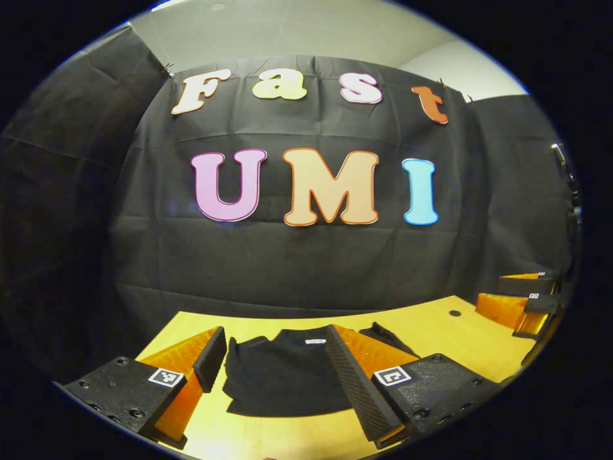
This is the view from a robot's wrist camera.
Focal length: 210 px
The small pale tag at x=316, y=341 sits 41.5 cm from the camera.
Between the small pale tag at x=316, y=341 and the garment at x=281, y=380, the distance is 16.7 cm.
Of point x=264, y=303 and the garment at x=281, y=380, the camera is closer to the garment at x=281, y=380.
